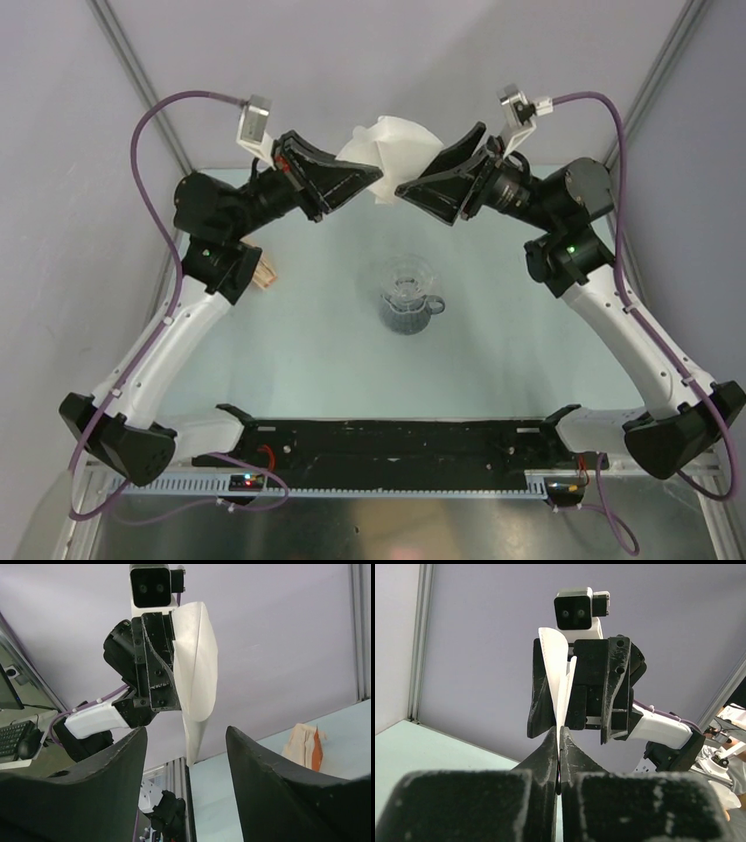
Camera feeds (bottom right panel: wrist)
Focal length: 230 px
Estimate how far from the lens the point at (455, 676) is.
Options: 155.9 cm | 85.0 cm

85.0 cm

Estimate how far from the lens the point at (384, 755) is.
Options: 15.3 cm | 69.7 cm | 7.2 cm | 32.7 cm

69.7 cm

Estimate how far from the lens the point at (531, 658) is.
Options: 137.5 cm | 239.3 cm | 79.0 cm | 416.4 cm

79.0 cm

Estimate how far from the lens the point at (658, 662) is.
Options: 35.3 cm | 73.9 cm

73.9 cm

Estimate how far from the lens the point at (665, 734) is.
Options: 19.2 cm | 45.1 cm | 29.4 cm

45.1 cm

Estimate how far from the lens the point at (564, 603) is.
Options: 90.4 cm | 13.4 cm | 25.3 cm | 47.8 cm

25.3 cm

